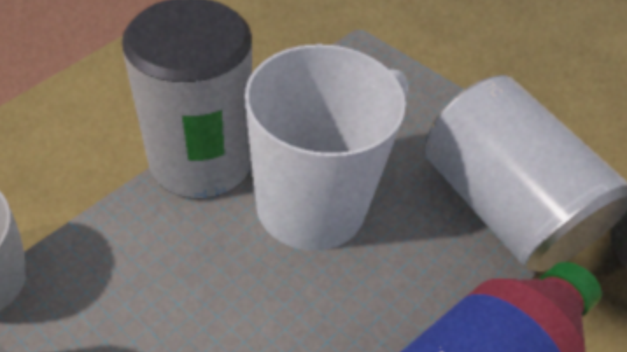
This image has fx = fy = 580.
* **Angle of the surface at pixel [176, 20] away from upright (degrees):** 90
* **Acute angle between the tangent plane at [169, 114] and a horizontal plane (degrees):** 90
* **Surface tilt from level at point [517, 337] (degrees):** 2
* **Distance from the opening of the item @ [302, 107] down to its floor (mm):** 90
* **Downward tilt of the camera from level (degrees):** 49
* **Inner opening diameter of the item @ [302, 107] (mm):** 84
